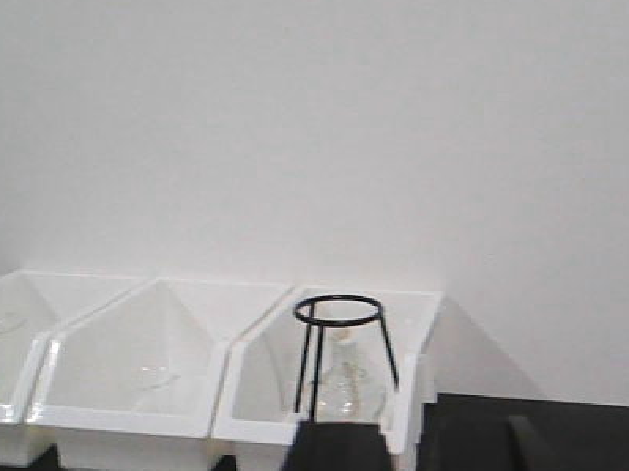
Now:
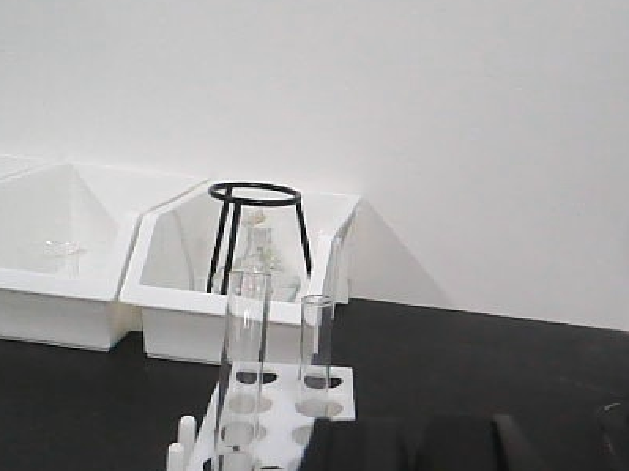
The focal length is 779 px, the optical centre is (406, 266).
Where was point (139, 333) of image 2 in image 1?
[233, 459]
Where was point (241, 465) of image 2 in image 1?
out of view
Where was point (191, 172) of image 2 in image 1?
[277, 279]
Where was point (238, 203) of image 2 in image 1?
[322, 325]
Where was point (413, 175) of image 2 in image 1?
[494, 268]
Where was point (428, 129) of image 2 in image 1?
[506, 222]
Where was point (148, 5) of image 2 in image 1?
[225, 124]
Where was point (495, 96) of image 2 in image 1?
[574, 184]
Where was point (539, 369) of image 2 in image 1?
out of view
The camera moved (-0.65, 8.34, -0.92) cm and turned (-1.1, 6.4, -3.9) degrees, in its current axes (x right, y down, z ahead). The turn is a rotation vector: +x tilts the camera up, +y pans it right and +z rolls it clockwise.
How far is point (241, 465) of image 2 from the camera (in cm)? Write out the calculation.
In image 1: out of view, so can't triangulate
Depth by eye ≈ 31.4 cm
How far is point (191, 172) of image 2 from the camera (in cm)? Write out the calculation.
In image 1: (277, 279)
Lens distortion: small
Corrected for the turn = (277, 279) rotated by (1.1, -6.4, 3.9) degrees = (186, 252)
Disparity in y = 252 - 172 = 80 px
Pixels from centre = 252 - 266 = -14 px
Depth = (focal length × move down - pixels from centre × move ahead) / disparity = (779 × 8.34 - (-14) × (-0.92)) / 80 = (6496.86 - 12.88) / 80 = 6483.98 / 80 = 81.0 cm
